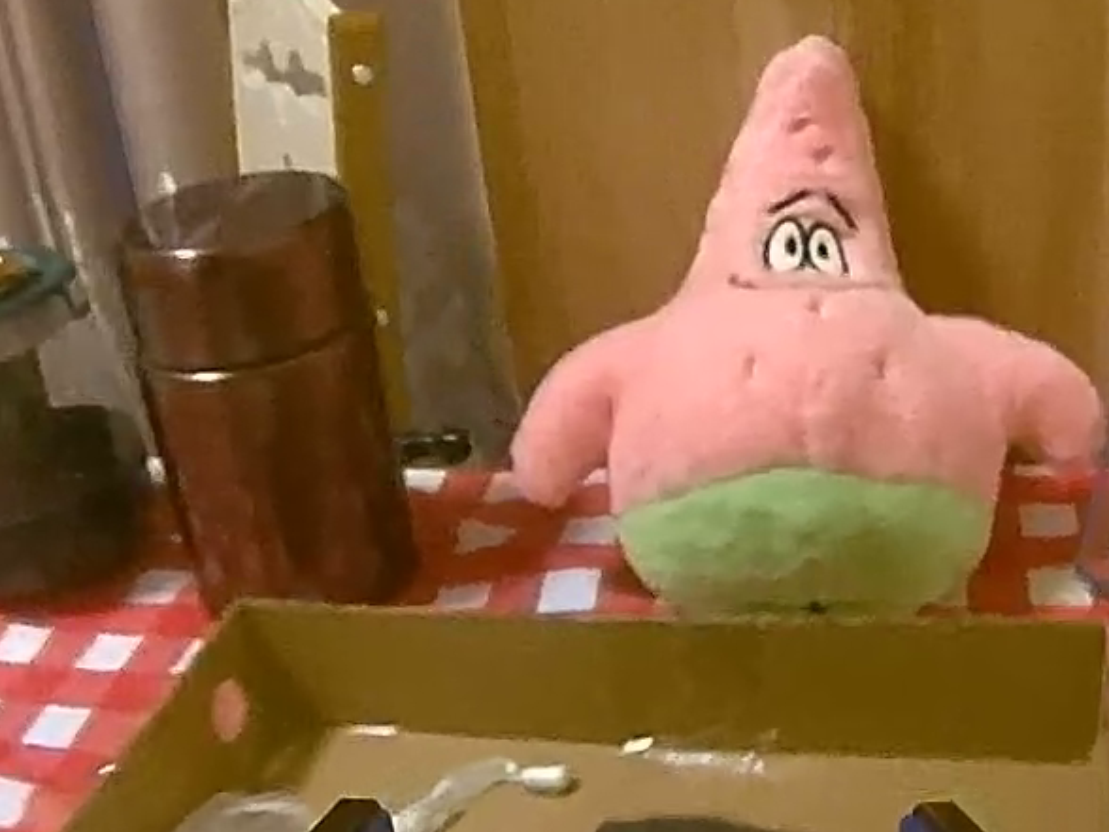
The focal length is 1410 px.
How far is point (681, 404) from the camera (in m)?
0.550
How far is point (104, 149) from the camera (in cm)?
165.5
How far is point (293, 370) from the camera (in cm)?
58.7
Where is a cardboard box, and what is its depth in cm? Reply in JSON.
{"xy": [800, 725], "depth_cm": 51.4}
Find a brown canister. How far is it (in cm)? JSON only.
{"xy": [246, 291], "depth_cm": 56.7}
